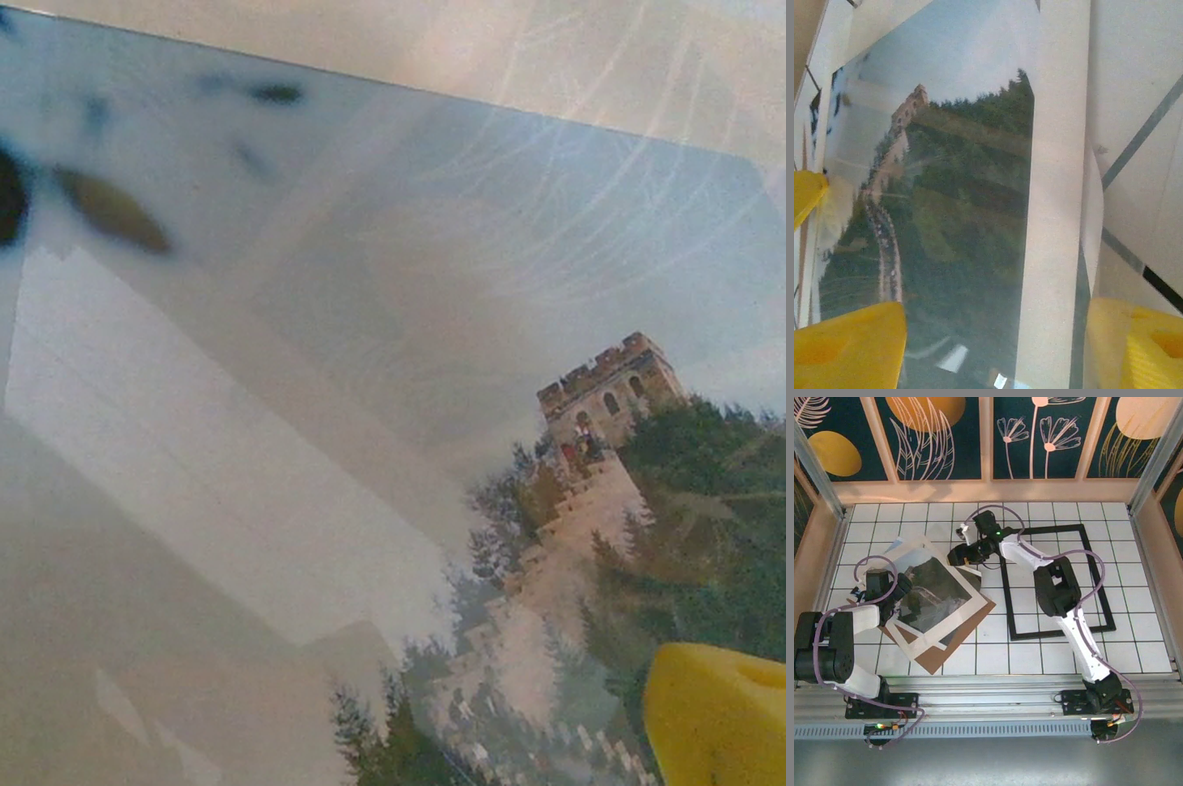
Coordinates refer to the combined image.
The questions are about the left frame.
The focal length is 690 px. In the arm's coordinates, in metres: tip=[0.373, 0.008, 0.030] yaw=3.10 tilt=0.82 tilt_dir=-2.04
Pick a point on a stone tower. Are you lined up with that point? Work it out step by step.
Stone tower: pixel (603, 395)
Going straight down, the gripper lands at: (256, 665)
Error right in the picture ≈ 0.080 m
Error up in the picture ≈ 0.055 m
Picture right, in the arm's axes = (cos(yaw), sin(yaw)) = (cos(3.10), sin(3.10)) = (-0.999, 0.042)
Picture up, in the arm's axes = (-sin(yaw), cos(yaw)) = (-0.042, -0.999)
Move = error right × picture right + error up × picture up = 0.080 × (-0.999, 0.042) + 0.055 × (-0.042, -0.999) = (-0.082, -0.052) m
New position = tip + move = (0.373, 0.008) + (-0.082, -0.052) = (0.291, -0.044) m
Distance to move = √((-0.082)² + (-0.052)²) = 0.097 m
Lined up (within 0.02 m)? 0.097 ≥ 0.02, so no
